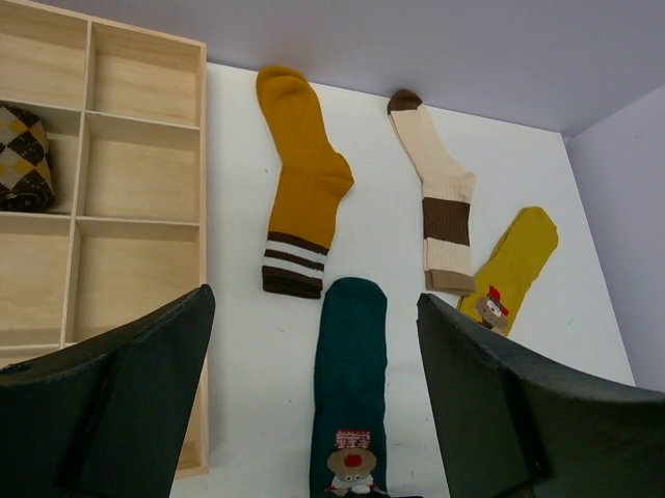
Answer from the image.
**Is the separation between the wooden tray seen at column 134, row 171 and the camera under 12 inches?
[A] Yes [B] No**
B

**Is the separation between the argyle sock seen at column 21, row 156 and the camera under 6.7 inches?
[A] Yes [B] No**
B

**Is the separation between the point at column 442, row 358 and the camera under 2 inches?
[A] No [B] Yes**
A

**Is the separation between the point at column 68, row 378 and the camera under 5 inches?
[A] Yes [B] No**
A

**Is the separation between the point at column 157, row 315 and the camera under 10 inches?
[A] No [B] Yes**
B

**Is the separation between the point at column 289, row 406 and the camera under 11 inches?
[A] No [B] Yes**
A

